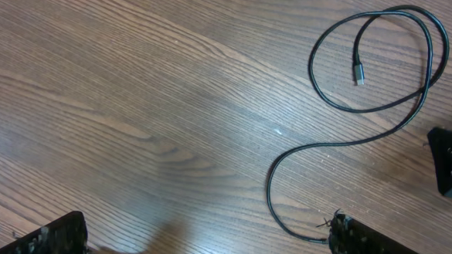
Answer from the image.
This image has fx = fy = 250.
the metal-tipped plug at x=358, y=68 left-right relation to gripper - right
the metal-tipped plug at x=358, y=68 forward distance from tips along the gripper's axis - 28.3 cm
